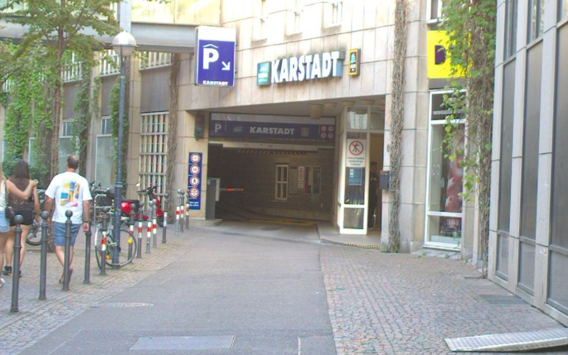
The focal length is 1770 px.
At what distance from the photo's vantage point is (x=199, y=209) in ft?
149

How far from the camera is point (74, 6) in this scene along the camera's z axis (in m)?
34.3

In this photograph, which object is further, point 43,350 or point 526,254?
point 526,254

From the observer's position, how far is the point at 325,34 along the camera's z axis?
41283mm

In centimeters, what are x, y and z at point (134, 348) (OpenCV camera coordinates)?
(-131, 149, 1551)

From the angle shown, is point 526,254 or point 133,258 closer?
point 526,254

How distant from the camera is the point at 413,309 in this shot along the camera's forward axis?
19.8 metres

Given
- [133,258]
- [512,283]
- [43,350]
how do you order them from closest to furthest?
[43,350] < [512,283] < [133,258]

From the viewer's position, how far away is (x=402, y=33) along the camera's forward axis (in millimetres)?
37126

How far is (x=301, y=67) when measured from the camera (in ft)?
138

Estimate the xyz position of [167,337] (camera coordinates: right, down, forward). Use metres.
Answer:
(-1.09, 1.49, 16.63)

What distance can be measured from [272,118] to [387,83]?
509 inches

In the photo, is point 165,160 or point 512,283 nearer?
point 512,283

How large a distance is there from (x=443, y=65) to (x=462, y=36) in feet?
18.1

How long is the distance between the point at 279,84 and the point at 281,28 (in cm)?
155

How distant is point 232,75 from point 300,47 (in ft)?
11.2

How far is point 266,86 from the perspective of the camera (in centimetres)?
4503

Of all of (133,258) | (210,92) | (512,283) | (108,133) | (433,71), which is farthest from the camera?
(108,133)

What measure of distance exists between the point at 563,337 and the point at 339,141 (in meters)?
35.2

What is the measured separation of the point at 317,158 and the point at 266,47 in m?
10.6

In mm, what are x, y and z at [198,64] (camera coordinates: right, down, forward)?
(-2429, -3178, 50507)

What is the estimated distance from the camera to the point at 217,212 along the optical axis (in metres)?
50.3

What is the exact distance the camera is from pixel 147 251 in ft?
104
